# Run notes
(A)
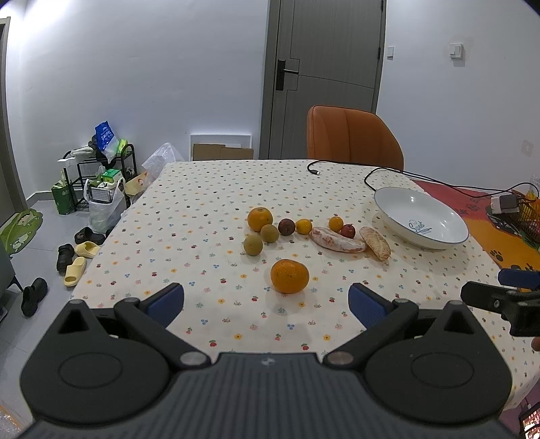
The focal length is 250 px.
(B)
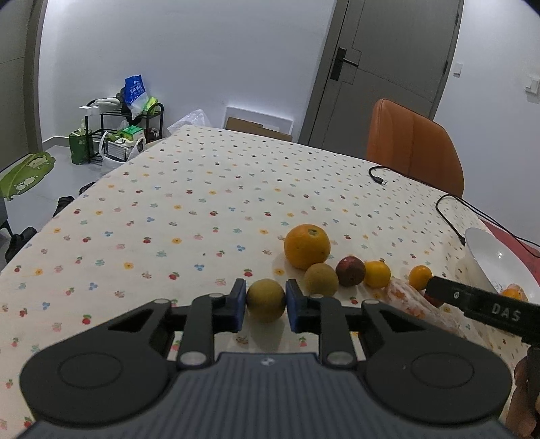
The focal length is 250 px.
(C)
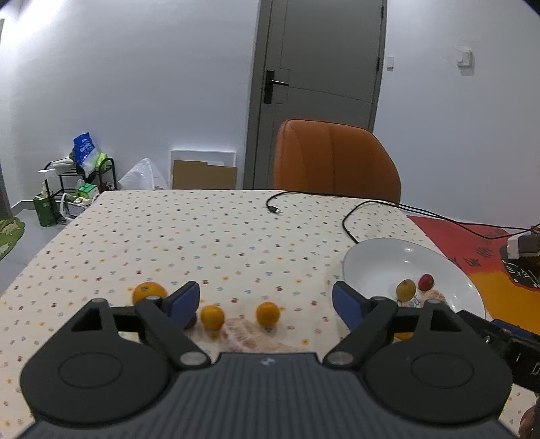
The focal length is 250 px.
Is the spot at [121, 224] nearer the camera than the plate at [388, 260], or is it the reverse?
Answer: the plate at [388, 260]
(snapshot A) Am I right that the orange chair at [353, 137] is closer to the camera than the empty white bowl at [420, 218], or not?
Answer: no
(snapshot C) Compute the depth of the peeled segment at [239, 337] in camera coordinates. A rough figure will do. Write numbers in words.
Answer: eight inches
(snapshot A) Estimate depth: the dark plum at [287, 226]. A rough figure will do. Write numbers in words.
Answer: fifteen inches
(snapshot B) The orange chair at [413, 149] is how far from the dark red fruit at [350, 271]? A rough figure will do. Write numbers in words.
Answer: twenty-six inches
